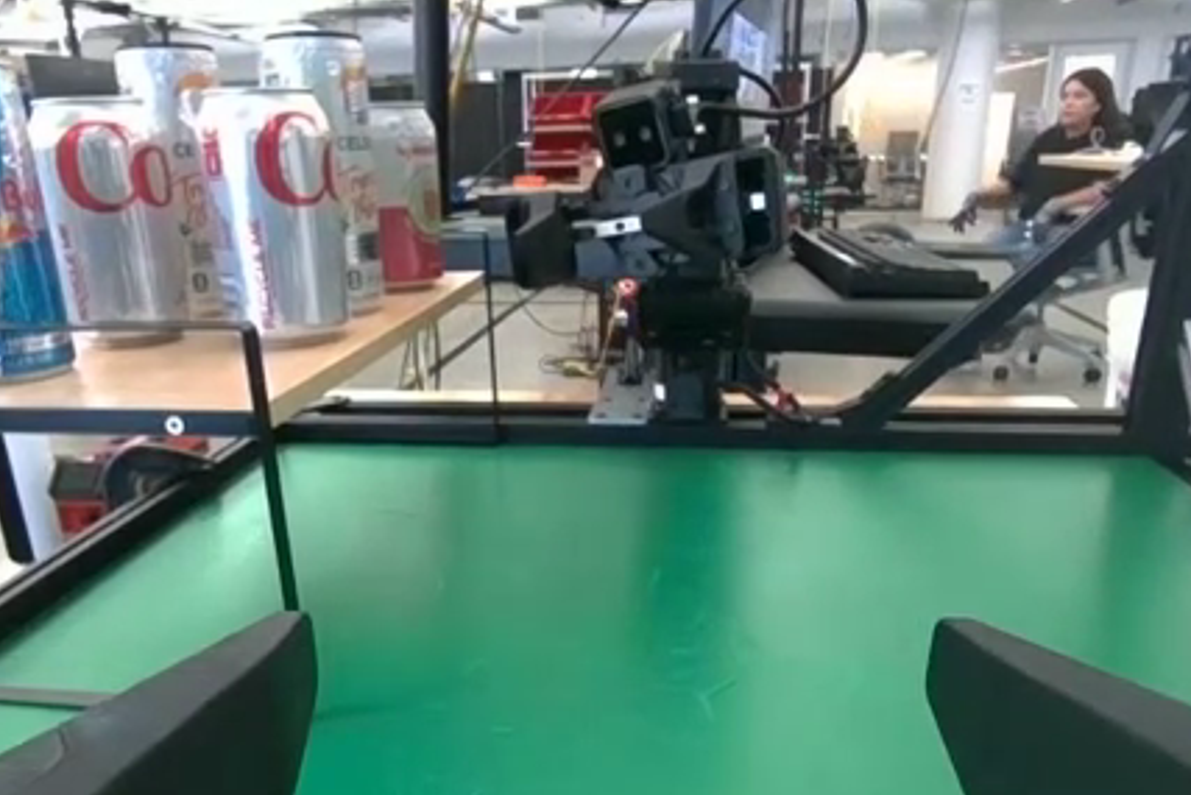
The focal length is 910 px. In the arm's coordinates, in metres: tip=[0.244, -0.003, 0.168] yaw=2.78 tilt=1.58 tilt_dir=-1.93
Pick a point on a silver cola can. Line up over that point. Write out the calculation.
Silver cola can: pixel (266, 129)
Spot straight below the gripper: below the image
Gap right in the image: about -0.141 m
Gap up in the image: about 0.357 m
Image right, in the arm's axes = (cos(yaw), sin(yaw)) = (cos(2.78), sin(2.78)) = (-0.935, 0.354)
Image up, in the arm's axes = (-sin(yaw), cos(yaw)) = (-0.354, -0.935)
Move = gap right * image right + gap up * image up = -0.141 * (-0.935, 0.354) + 0.357 * (-0.354, -0.935) = (0.005, -0.384) m
Goal = tip + move = (0.244, -0.003) + (0.005, -0.384) = (0.249, -0.387) m
Distance to move = sqrt(0.005^2 + (-0.384)^2) = 0.384 m
Lined up before moving (within 0.02 m)? 0.384 >= 0.02, so no
